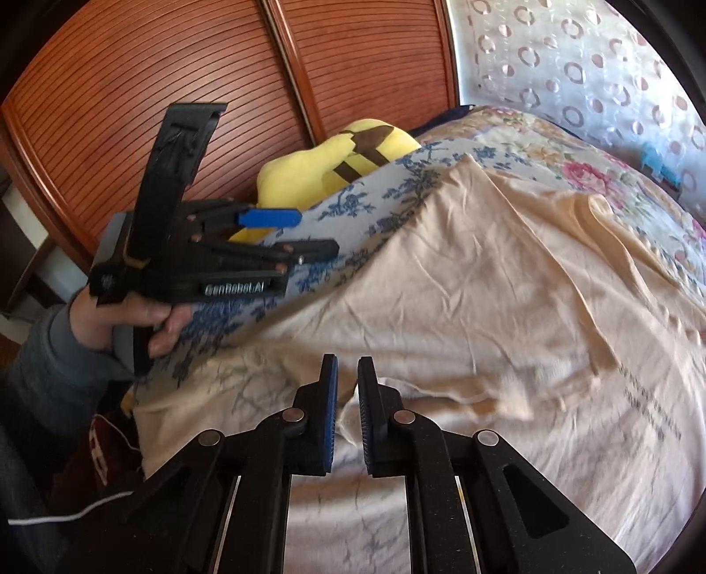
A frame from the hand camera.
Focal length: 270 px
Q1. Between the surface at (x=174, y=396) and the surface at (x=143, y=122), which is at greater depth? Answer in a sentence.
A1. It's the surface at (x=143, y=122).

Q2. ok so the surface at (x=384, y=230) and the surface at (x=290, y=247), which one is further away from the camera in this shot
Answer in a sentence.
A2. The surface at (x=384, y=230) sits farther back.

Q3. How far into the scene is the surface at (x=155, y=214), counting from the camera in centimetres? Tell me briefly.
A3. 10.7 cm.

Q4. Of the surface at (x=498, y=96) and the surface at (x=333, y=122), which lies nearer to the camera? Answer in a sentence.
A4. I'd say the surface at (x=333, y=122).

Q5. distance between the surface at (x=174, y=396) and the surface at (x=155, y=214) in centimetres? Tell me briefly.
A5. Looks like 12.7 cm.

